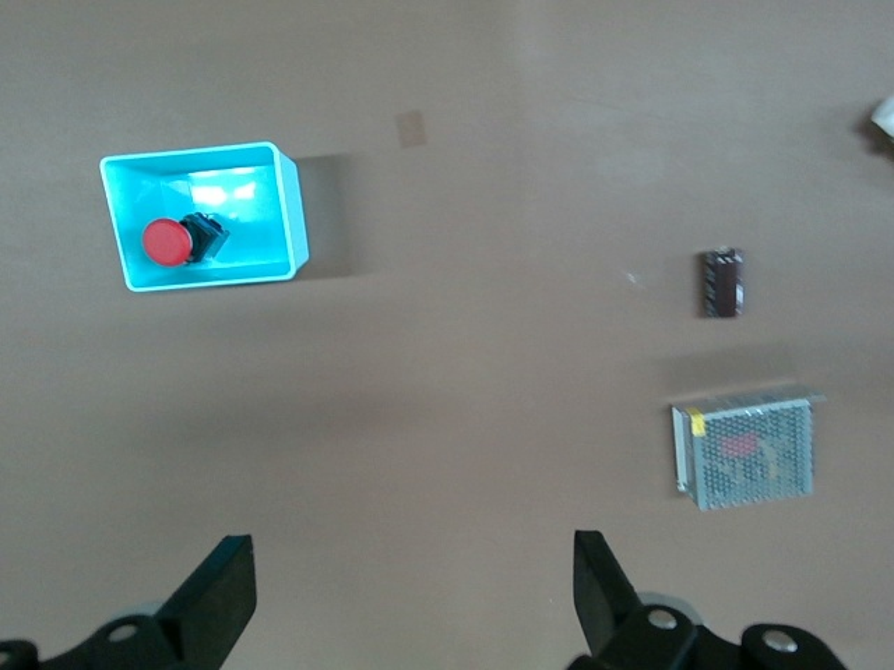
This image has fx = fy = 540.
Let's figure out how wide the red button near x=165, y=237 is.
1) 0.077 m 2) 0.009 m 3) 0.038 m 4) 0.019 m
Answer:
3) 0.038 m
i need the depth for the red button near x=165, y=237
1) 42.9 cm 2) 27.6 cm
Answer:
1) 42.9 cm
